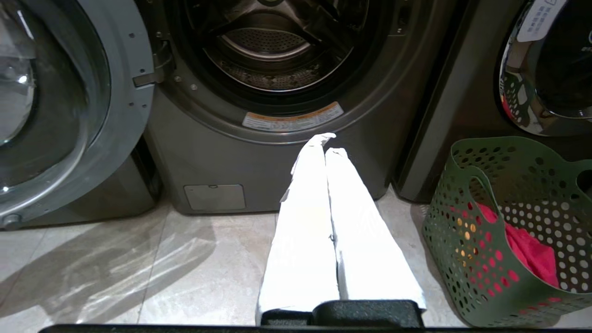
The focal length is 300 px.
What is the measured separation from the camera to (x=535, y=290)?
1.676ft

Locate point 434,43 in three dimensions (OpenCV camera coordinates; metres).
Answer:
(0.293, -0.266, 0.632)

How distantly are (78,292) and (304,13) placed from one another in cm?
110.0

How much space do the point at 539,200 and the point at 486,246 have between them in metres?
0.30

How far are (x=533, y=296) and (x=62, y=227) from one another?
3.832 feet

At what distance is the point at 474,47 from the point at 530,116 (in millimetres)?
257

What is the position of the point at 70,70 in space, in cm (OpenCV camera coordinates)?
(-35.2, -15.4, 46.9)

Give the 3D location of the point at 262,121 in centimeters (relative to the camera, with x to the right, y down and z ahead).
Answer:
(-7.9, -11.5, 73.0)

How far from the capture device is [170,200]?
972 millimetres

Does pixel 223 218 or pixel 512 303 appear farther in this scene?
pixel 223 218

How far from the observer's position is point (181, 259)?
2.712 feet

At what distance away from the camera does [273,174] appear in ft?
2.68

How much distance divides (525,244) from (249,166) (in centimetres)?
69.3

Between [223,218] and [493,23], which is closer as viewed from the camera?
[493,23]

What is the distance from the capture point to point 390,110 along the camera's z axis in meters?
0.73

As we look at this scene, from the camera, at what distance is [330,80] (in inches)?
28.90

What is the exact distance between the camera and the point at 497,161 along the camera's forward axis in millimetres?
805

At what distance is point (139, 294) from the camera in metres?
0.76

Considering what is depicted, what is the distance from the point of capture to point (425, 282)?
0.80 metres

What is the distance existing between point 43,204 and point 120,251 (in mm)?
340
